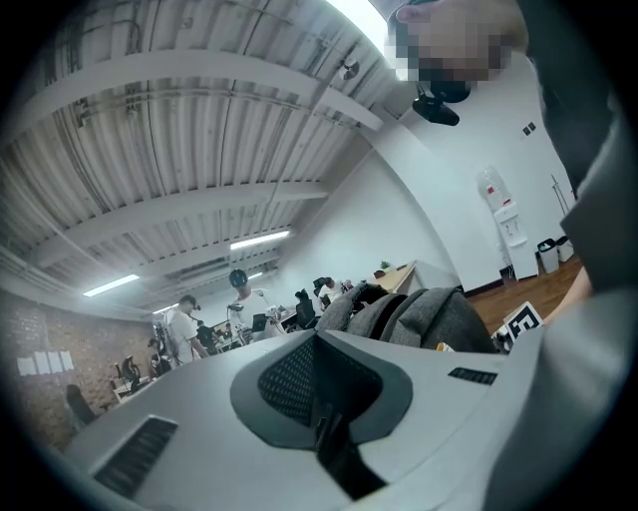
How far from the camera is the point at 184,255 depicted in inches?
104.55

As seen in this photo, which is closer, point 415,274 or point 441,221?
point 441,221

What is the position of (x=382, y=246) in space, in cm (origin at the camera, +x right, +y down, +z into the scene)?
(121.2, -12.1, 257.5)

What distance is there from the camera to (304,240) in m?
4.064

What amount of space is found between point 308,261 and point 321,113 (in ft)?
11.127

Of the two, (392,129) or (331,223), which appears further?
(331,223)

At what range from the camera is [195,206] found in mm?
1588

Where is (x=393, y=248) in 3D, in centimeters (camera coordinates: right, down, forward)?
(135.8, -8.2, 244.0)

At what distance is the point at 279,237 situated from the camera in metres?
3.036

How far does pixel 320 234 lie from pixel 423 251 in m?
2.222

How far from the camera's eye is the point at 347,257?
3.210 m

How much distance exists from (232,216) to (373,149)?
2765 mm

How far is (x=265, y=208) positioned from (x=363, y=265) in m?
2.320

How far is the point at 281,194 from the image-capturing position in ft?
7.726

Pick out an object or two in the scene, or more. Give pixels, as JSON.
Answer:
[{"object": "bag", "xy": [430, 315]}]

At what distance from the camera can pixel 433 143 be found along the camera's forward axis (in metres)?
1.426

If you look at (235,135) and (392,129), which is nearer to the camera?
(235,135)

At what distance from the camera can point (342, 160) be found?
2.541 m
